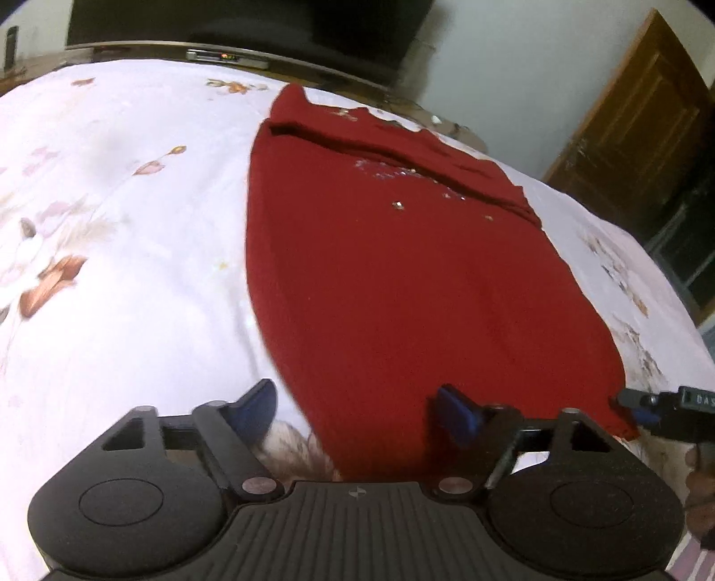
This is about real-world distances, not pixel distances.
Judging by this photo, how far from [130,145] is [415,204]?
26.9 centimetres

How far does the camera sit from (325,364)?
0.163 m

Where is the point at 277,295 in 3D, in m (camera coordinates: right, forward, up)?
(-0.044, 0.176, 0.008)

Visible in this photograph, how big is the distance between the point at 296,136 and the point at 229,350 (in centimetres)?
26.0

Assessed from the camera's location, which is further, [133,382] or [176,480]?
[133,382]

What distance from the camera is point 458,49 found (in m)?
1.005

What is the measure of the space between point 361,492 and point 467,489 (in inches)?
0.86

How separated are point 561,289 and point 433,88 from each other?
1217mm

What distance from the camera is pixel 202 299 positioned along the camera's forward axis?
0.169 meters

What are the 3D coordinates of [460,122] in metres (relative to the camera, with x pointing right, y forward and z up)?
(0.445, 1.275, 0.828)

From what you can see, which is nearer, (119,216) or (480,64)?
(119,216)

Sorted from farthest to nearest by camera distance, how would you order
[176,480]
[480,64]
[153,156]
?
1. [480,64]
2. [153,156]
3. [176,480]

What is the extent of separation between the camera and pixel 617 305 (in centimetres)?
42.1

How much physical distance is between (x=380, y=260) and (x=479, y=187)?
29.0 cm

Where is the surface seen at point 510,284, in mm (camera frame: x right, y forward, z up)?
(133, 279, 24)

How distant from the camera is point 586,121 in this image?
113.4 centimetres

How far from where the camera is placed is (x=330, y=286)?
19.5 cm

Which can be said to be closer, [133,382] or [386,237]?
[133,382]

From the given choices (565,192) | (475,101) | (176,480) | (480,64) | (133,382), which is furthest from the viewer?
(565,192)

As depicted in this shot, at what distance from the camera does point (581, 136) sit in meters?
1.179

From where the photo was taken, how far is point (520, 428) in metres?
0.088

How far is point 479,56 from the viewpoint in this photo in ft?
3.356

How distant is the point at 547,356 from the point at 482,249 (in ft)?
0.393
